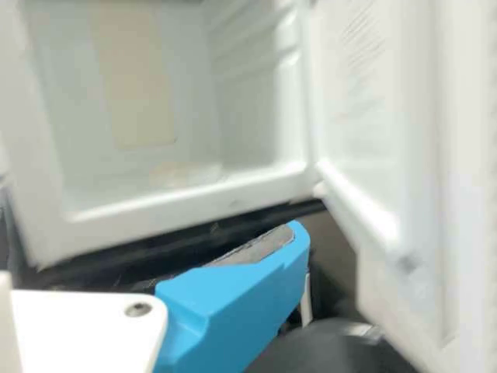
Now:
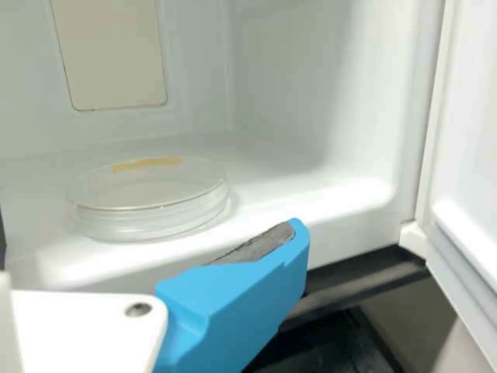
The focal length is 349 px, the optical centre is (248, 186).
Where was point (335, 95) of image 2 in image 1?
[277, 123]
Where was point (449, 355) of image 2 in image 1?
[357, 268]
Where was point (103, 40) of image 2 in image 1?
[138, 103]
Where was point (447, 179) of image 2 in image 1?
[326, 154]
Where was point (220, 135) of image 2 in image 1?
[214, 159]
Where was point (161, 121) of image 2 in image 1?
[174, 153]
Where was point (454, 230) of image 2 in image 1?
[327, 174]
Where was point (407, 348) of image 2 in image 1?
[338, 276]
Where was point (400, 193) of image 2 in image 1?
[309, 166]
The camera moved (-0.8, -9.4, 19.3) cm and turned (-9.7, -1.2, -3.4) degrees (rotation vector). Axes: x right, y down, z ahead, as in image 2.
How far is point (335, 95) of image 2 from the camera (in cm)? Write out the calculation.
Same point in image 1: (277, 123)
Lens distortion: small
Without the rotation = (277, 123) rotated by (9.7, 1.2, 3.4) degrees = (292, 61)
Shift in x = 292 - 335 = -43 px
Pixels from centre = 292 - 248 = 44 px
Depth = (focal length * move right - pixels from centre * move ahead) / shift = (349 * (-0.8) - 44 * 19.3) / (-43) = (-279.2 - 849.2) / (-43) = -1128.4 / (-43) = 26.2 cm
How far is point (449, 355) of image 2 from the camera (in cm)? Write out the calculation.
Same point in image 1: (357, 268)
Lens distortion: small
Without the rotation = (357, 268) rotated by (9.7, 1.2, 3.4) degrees = (359, 214)
Shift in y = 214 - 355 = -141 px
Pixels from centre = 214 - 186 = 28 px
Depth = (focal length * move down - pixels from centre * move ahead) / shift = (349 * (-9.4) - 28 * 19.3) / (-141) = (-3280.6 - 540.4) / (-141) = -3821 / (-141) = 27.1 cm
